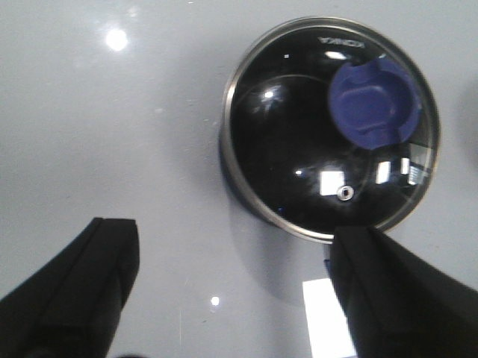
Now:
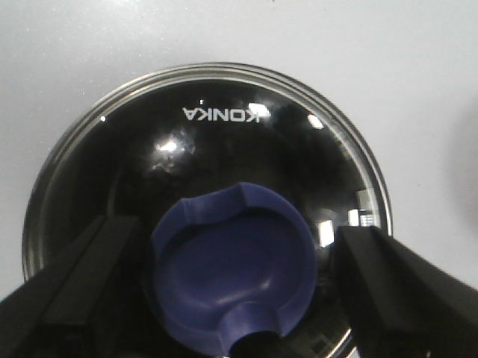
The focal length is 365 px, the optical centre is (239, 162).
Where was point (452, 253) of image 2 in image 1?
[463, 183]
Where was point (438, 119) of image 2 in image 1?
[442, 89]
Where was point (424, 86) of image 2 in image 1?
[431, 66]
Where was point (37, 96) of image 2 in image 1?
[167, 63]
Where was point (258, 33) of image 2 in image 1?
hidden
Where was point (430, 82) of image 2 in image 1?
[434, 64]
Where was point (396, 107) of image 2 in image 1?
hidden
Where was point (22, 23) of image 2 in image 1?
[157, 14]
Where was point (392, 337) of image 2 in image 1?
on the gripper
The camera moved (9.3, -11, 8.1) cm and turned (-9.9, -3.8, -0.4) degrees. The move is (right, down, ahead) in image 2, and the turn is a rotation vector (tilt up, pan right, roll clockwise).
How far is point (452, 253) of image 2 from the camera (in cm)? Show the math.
Match in image 1: (463, 183)
Lens distortion: small
Corrected for the turn = (463, 183) rotated by (9.9, 3.8, 0.4) degrees = (499, 121)
Shift in y = 121 - 253 = -132 px
Pixels from centre = 121 - 162 = -41 px
Depth = (focal length * move down - pixels from centre * move ahead) / shift = (365 * (-11) - (-41) * 8.1) / (-132) = (-4015 - (-332.1)) / (-132) = -3682.9 / (-132) = 27.9 cm
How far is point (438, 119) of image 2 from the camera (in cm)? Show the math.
Match in image 1: (442, 89)
Lens distortion: small
Corrected for the turn = (442, 89) rotated by (9.9, 3.8, 0.4) degrees = (488, 17)
Shift in y = 17 - 119 = -102 px
Pixels from centre = 17 - 162 = -145 px
Depth = (focal length * move down - pixels from centre * move ahead) / shift = (365 * (-11) - (-145) * 8.1) / (-102) = (-4015 - (-1174.5)) / (-102) = -2840.5 / (-102) = 27.8 cm
